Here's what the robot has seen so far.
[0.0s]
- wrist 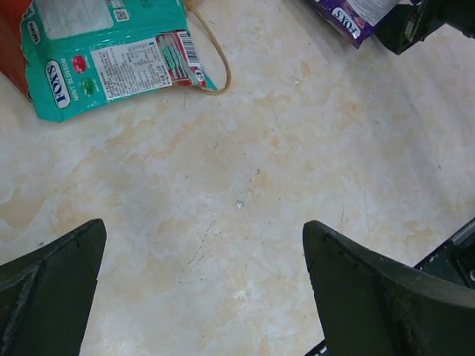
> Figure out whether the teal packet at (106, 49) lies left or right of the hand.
left
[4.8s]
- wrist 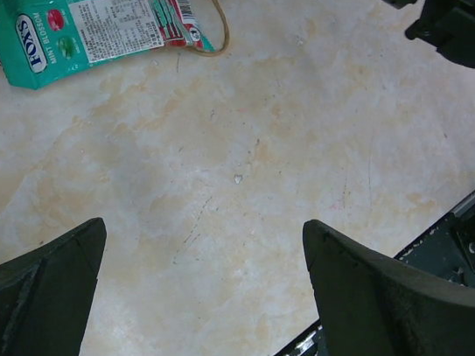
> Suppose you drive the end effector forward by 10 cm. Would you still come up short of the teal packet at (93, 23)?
yes
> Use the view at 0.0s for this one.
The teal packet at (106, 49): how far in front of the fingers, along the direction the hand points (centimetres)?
20.2
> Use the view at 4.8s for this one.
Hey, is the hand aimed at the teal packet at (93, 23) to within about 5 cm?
no
